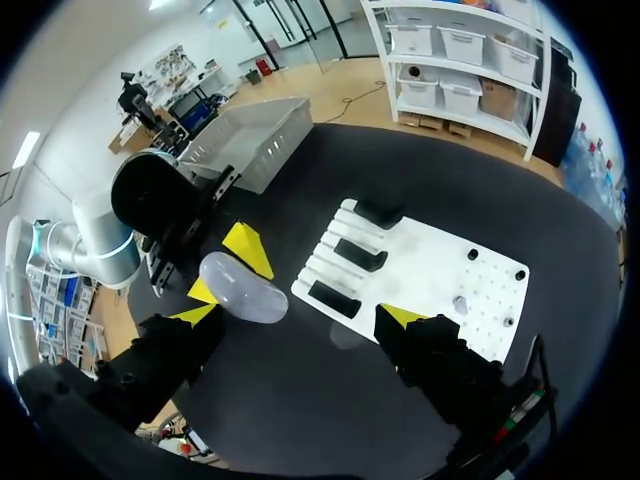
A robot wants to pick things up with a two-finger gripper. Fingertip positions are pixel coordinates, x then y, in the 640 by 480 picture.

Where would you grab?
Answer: [[328, 317], [346, 286]]

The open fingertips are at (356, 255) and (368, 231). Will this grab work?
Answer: No

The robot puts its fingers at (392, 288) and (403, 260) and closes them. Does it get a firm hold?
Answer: No

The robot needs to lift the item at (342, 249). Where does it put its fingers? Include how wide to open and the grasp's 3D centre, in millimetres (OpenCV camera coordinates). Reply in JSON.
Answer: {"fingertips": [[353, 274], [369, 244]], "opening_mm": 42, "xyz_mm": [67, 32, 250]}

